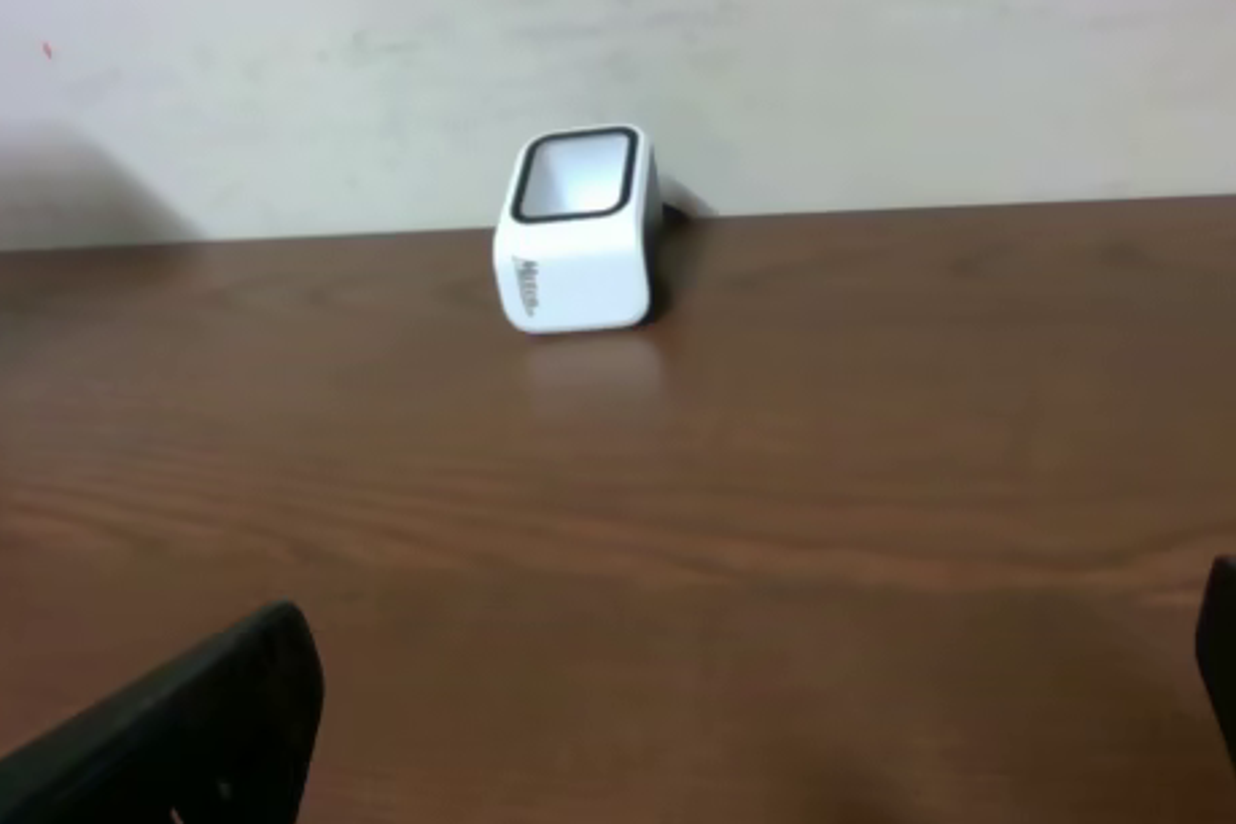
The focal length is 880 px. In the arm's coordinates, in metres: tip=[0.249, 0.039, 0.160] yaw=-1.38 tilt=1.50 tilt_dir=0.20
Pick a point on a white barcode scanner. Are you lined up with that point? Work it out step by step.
White barcode scanner: pixel (582, 211)
Where the gripper would land if lowered vertically: below the image
Offset right in the image: about -0.102 m
Offset up in the image: about 0.408 m
Image right, in the arm's axes = (cos(yaw), sin(yaw)) = (cos(-1.38), sin(-1.38)) = (0.190, -0.982)
Image up, in the arm's axes = (-sin(yaw), cos(yaw)) = (0.982, 0.190)
Move = offset right * image right + offset up * image up = -0.102 * (0.190, -0.982) + 0.408 * (0.982, 0.190) = (0.381, 0.178) m
Target = tip + move = (0.249, 0.039) + (0.381, 0.178) = (0.630, 0.217) m
Distance to move = sqrt(0.381^2 + 0.178^2) = 0.421 m
Lined up (within 0.02 m)? 0.421 >= 0.02, so no
